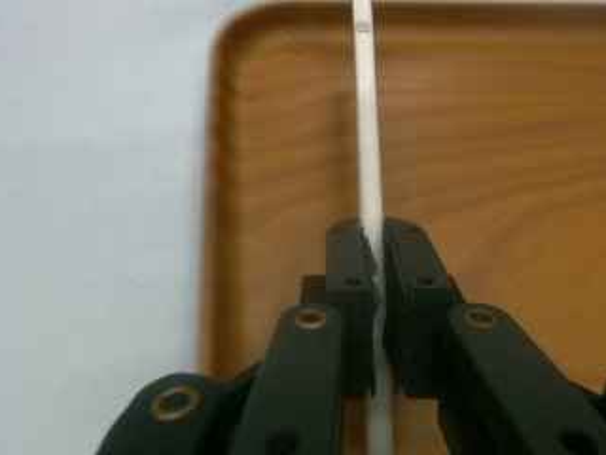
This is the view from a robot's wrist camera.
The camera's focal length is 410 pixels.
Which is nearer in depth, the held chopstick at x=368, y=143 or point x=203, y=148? The held chopstick at x=368, y=143.
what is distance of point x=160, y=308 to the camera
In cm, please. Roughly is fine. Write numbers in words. Twelve centimetres.
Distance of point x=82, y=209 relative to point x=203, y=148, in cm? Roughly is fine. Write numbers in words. Four centimetres.
